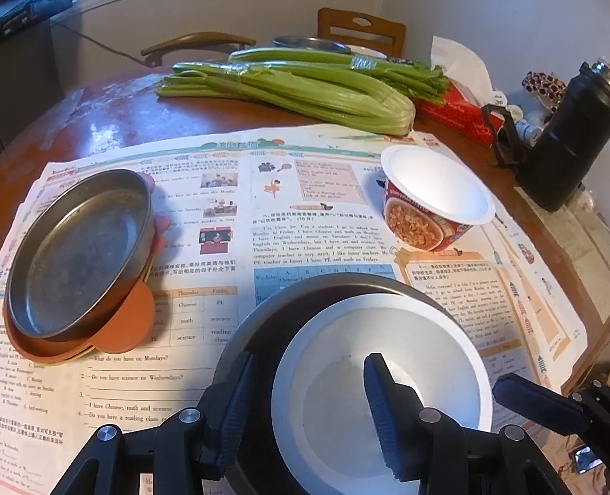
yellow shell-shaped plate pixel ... not visible
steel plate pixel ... 78,255
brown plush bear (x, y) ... can't see any brown plush bear
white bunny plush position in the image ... not in the image
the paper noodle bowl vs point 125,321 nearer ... point 125,321
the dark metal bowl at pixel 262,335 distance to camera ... 129 millimeters
